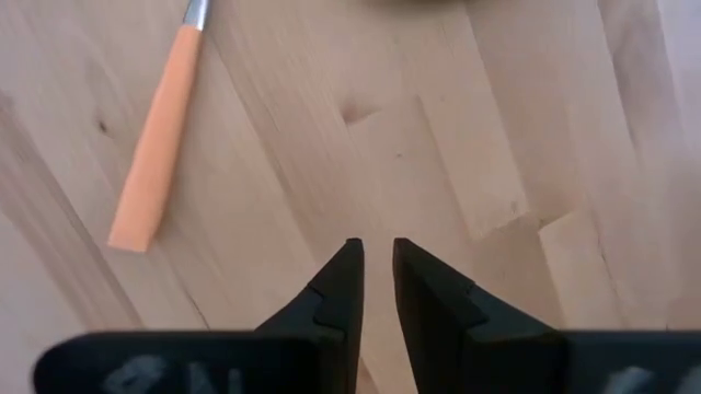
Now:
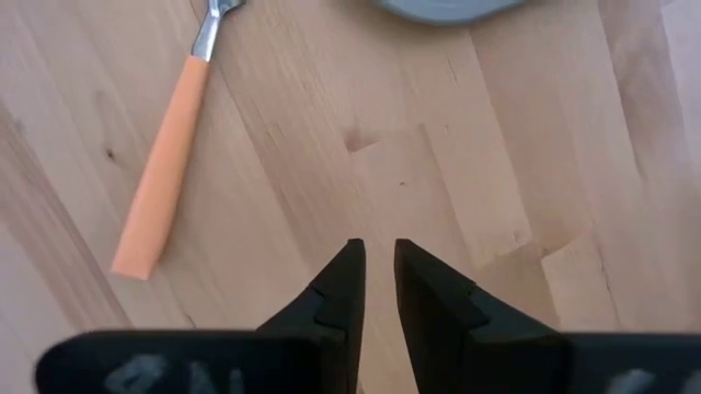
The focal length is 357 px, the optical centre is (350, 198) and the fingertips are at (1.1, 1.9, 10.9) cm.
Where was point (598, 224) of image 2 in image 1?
[594, 196]
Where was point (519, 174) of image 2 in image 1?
[515, 145]
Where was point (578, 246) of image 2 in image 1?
[575, 219]
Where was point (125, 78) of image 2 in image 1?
[116, 48]
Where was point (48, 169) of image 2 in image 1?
[39, 143]
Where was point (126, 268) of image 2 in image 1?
[123, 242]
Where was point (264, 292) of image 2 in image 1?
[265, 271]
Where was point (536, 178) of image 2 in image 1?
[532, 150]
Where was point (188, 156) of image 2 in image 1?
[183, 128]
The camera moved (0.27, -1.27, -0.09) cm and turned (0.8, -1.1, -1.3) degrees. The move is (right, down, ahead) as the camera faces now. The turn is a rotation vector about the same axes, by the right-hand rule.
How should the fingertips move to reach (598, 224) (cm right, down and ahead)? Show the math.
Same point in image 1: (594, 196)
Lens distortion: small, but there's too little parallax to triangulate reliably
Estimated depth ≈ 24.3 cm
Right of the camera ≈ 17.1 cm
Down from the camera ≈ 1.8 cm
Offset = (right, down, depth) - fingertips = (17.1, 1.8, 24.3) - (1.1, 1.9, 10.9) = (16.0, -0.1, 13.4) cm
If I closed now, would that point be between the fingertips? no
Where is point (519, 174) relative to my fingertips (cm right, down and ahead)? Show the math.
Same point in image 1: (515, 145)
Lens distortion: small
Without the rotation = (515, 145) rotated by (-0.8, 1.1, 1.3) degrees = (524, 153)
Disparity in y = 153 - 174 = -21 px
Pixels from centre = 153 - 198 = -45 px
Depth = (focal length * move down - pixels from centre * move ahead) / disparity = (357 * (-1.27) - (-45) * (-0.09)) / (-21) = (-453.39 - 4.05) / (-21) = -457.44 / (-21) = 21.8 cm
Right of the camera = (x - centre x) * depth / focal length = (519 - 350) * 21.8 / 357 = 10.3 cm
Down from the camera = (y - centre y) * depth / focal length = (174 - 198) * 21.8 / 357 = -1.5 cm
Offset = (right, down, depth) - fingertips = (10.3, -1.5, 21.8) - (1.1, 1.9, 10.9) = (9.2, -3.4, 10.9) cm
If I closed now, would that point be between the fingertips? no
